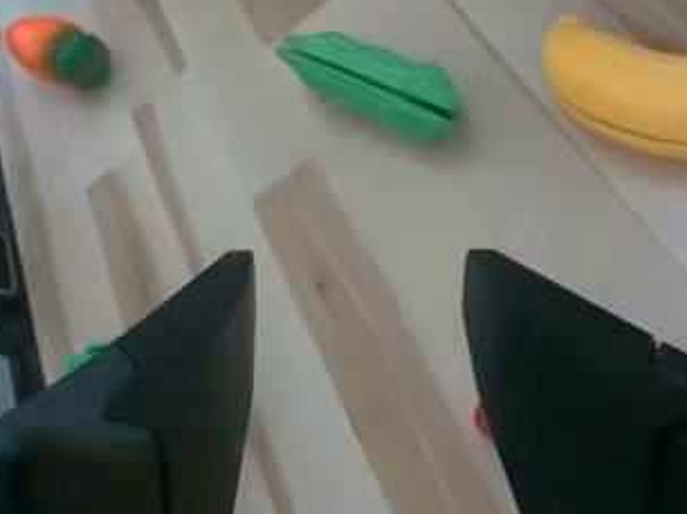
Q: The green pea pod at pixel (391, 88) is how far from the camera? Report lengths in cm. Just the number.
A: 30.8
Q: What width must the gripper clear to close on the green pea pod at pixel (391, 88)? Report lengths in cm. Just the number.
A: 3.0
